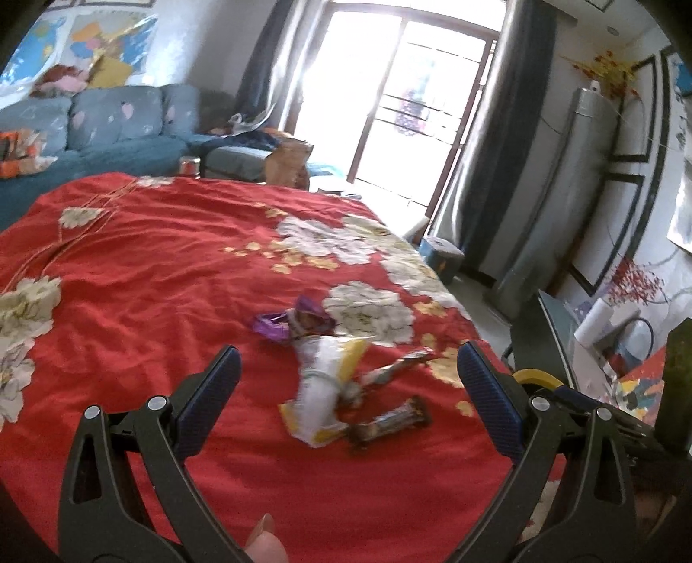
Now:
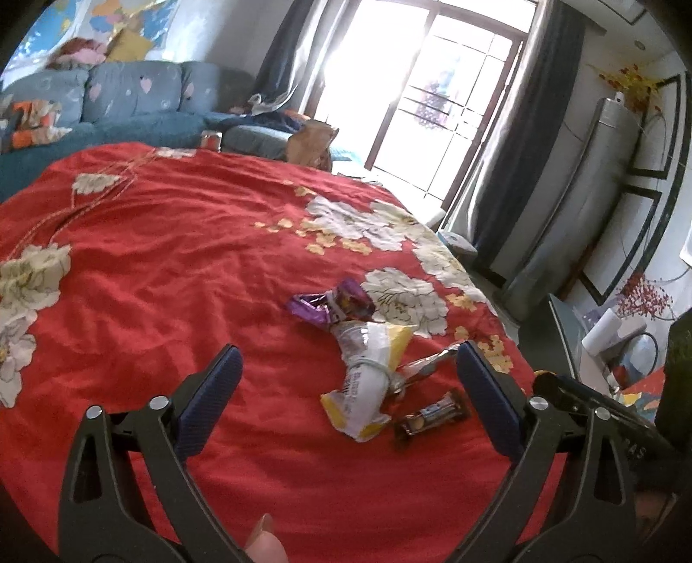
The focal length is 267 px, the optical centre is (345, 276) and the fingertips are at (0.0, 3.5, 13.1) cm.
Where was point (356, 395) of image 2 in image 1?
[305, 404]
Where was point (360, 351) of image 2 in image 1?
[313, 363]
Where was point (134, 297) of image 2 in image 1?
[116, 323]
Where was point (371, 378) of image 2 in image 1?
[320, 388]
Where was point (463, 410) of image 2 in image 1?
[425, 417]
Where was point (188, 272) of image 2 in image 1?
[163, 298]
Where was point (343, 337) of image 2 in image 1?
[301, 351]
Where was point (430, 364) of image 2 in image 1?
[386, 372]
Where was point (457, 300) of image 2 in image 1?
[425, 307]
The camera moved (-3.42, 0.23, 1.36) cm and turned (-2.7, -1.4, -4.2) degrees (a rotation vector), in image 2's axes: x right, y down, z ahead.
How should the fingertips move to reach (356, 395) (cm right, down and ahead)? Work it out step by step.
Match in image 1: (305, 404)
Lens distortion: too large to triangulate
Depth by eye ≈ 14.9 cm
Right of the camera ≈ 0.6 cm
Down from the camera ≈ 7.1 cm
From the fingertips = (right, down, depth) - fingertips = (0.6, 7.1, 14.9) - (0.0, 3.5, 13.1) = (0.6, 3.6, 1.8) cm
Would the fingertips close on that exact spot? no
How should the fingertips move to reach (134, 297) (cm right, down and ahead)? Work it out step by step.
Match in image 1: (116, 323)
Lens distortion: too large to triangulate
Depth by eye ≈ 16.4 cm
Right of the camera ≈ -17.0 cm
Down from the camera ≈ 1.7 cm
From the fingertips = (right, down, depth) - fingertips = (-17.0, 1.7, 16.4) - (0.0, 3.5, 13.1) = (-17.0, -1.8, 3.3) cm
Would the fingertips close on that exact spot? no
